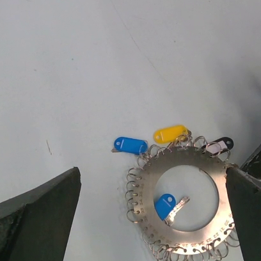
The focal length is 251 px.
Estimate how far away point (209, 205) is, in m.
0.329
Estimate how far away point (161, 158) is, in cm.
34.7
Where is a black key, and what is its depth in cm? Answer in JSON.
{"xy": [220, 144], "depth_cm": 35.3}
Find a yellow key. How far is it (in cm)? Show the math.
Pixel: (170, 133)
Opposite edges: (154, 138), (188, 130)
Size in pixels = sqrt((188 - 154)^2 + (138 - 130)^2) = 35 px
True size: about 5.2 cm
Distance from the camera = focal length * true size / size in pixels = 251 * 5.2 / 35 = 37.3 cm
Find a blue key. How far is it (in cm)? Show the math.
Pixel: (130, 144)
Opposite edges: (113, 143), (147, 148)
Size in pixels = sqrt((147 - 113)^2 + (148 - 143)^2) = 34 px
True size: about 5.0 cm
Distance from the camera = focal length * true size / size in pixels = 251 * 5.0 / 34 = 36.9 cm
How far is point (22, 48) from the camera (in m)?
0.436
